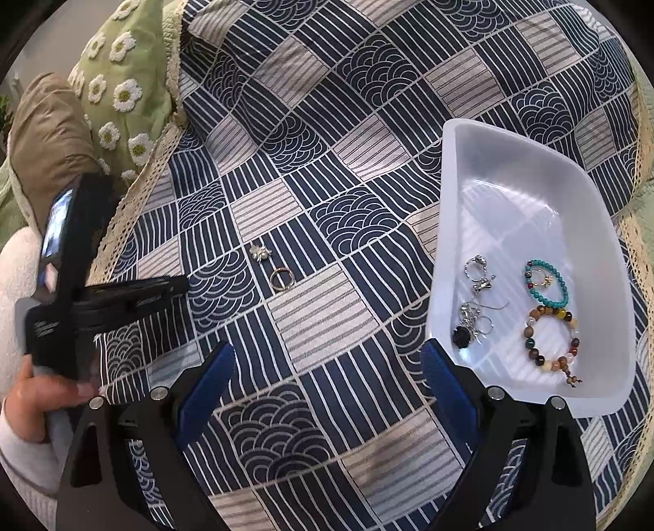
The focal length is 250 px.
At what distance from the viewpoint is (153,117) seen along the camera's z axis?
0.786ft

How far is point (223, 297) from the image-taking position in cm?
22.6

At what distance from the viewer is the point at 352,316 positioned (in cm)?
20.0

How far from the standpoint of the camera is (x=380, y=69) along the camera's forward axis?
20.8 centimetres

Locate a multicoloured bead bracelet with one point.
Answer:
(552,339)

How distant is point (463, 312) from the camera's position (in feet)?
0.607

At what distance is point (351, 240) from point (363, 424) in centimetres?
16.2

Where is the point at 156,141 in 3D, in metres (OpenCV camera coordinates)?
(-0.236, -0.183, 0.258)

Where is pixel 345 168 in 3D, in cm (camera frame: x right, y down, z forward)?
(2.4, -12.9, 29.3)

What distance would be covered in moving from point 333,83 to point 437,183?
171 millimetres

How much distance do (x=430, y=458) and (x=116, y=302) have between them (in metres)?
0.231

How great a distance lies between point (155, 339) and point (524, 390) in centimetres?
35.1

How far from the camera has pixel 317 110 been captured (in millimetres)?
268

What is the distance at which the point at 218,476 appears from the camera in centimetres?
14.4

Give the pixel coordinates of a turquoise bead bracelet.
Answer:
(548, 284)

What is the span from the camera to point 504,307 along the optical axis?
181 mm

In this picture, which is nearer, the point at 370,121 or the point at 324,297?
the point at 324,297

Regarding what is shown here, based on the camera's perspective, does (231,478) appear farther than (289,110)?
No

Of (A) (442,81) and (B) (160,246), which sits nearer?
(A) (442,81)
